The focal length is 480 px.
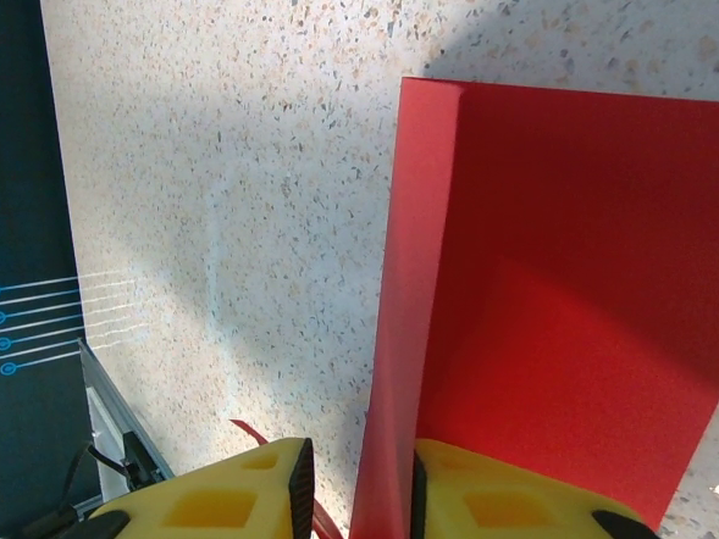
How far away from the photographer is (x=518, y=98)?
104mm

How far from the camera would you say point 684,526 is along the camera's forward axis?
109 mm

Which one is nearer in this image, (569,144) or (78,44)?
(569,144)

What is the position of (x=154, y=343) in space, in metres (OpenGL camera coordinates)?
(-0.170, -0.061, -0.391)

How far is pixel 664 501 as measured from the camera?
0.360ft

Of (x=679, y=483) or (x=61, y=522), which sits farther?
(x=61, y=522)

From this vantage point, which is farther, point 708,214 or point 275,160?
point 275,160

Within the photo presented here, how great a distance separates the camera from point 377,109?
6.28 inches

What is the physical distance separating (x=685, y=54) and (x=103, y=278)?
20.27 inches

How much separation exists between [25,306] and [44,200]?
0.452 ft

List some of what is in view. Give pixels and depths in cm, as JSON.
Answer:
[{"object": "paper", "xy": [543, 292], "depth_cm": 10.9}]

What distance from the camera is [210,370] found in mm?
307

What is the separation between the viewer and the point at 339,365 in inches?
7.82

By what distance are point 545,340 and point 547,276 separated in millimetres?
16

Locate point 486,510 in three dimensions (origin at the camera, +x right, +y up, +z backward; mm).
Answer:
(18, -35, -68)

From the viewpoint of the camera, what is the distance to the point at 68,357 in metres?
0.634

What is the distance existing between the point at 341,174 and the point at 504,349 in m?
0.092

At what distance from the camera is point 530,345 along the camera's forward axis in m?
0.114
